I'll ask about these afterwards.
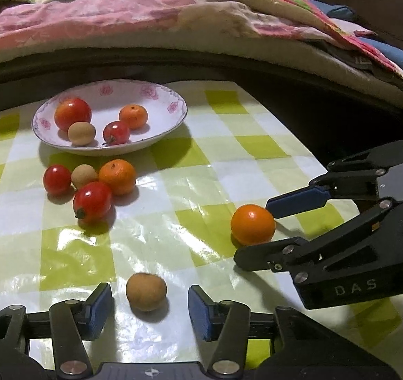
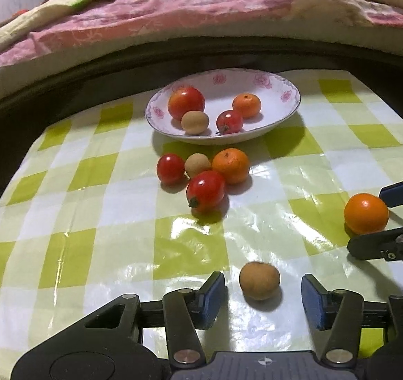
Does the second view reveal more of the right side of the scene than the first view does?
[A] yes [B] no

[B] no

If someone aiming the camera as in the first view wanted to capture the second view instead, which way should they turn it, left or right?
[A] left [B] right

[A] left

